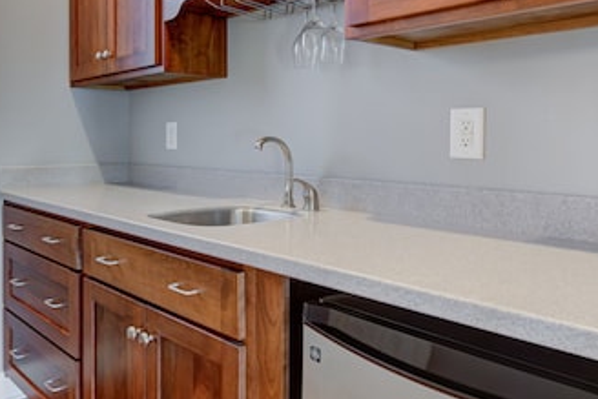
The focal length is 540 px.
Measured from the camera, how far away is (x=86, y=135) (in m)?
2.42

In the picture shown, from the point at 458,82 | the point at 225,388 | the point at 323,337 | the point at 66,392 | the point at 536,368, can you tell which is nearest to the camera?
the point at 536,368

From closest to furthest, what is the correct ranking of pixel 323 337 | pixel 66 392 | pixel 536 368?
pixel 536 368, pixel 323 337, pixel 66 392

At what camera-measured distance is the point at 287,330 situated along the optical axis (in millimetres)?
1076

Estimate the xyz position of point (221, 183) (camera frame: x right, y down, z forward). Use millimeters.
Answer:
(-308, -67, 2079)

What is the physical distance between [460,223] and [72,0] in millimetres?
1880

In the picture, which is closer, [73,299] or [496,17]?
[496,17]

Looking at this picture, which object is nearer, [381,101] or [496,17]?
[496,17]

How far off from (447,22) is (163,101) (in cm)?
151

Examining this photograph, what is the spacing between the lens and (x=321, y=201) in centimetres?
176

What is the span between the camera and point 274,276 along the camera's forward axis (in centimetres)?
108

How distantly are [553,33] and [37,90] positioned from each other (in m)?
1.95

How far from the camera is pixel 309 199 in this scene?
174 centimetres

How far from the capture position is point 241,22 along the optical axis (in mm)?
1973

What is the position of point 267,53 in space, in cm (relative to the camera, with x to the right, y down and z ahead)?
(-12, -52, 190)

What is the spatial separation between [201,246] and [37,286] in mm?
1028

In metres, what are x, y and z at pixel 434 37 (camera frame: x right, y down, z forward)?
(0.33, -0.42, 1.42)

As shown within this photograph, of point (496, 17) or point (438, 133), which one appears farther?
point (438, 133)

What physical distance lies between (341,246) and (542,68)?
0.63 meters

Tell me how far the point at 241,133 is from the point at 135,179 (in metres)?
0.80

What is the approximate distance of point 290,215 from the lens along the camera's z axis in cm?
171

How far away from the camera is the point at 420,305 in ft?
2.82

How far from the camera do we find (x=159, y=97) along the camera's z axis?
2.37 meters
